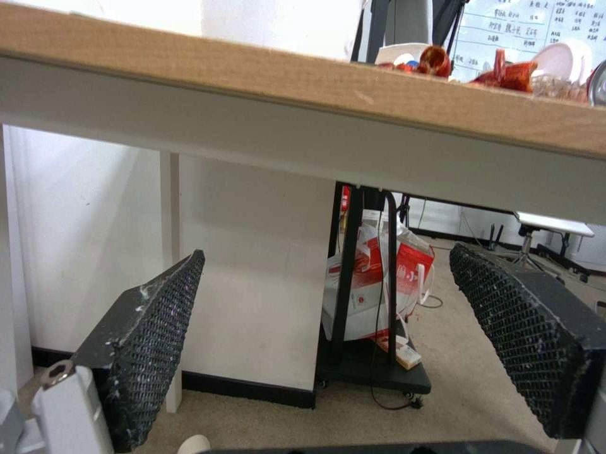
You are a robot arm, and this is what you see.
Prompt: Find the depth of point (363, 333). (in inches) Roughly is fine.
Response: About 44 inches.

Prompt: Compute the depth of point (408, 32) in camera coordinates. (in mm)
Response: The depth is 1349 millimeters.

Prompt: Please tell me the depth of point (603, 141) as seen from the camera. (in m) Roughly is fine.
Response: 0.17 meters or so.

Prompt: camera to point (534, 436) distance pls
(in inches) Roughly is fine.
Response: 41 inches or so.

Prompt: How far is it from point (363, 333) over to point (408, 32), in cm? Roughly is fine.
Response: Best guess: 100 centimeters.

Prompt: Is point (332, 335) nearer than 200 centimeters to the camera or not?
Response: Yes.

